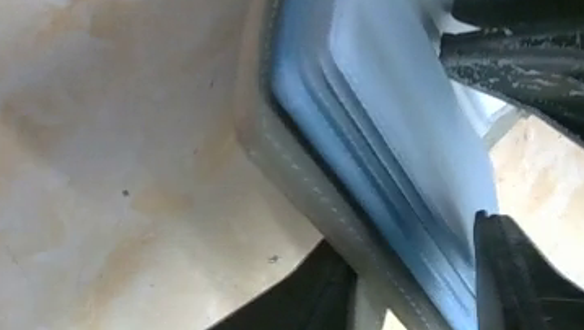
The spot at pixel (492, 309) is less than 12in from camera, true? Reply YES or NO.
YES
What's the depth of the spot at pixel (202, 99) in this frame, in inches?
roughly 6.0in
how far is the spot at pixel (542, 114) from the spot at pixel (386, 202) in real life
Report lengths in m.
roughly 0.077m
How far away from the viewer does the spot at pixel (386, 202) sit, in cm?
roughly 11.8cm
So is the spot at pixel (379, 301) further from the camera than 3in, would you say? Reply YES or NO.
YES
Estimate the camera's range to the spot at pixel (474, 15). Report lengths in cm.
roughly 17.9cm
